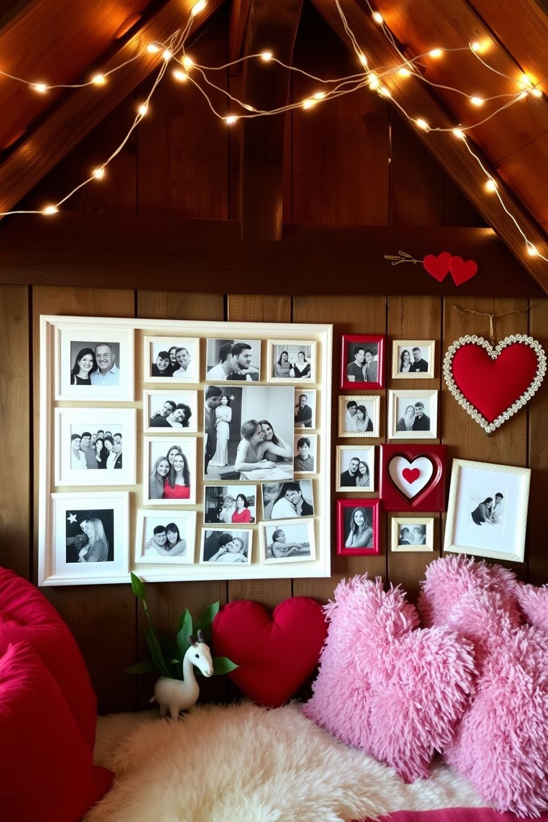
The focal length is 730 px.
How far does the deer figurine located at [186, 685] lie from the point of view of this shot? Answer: It's roughly 194.6 cm from the lens.
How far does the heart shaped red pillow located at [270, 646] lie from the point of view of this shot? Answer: It's roughly 205.8 cm from the lens.
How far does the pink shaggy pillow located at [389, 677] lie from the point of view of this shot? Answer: It's roughly 187.2 cm from the lens.
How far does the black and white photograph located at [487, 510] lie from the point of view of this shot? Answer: It's roughly 219.1 cm from the lens.
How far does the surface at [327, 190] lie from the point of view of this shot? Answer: It's roughly 219.3 cm from the lens.
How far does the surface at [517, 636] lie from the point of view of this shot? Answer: It's roughly 188.0 cm from the lens.
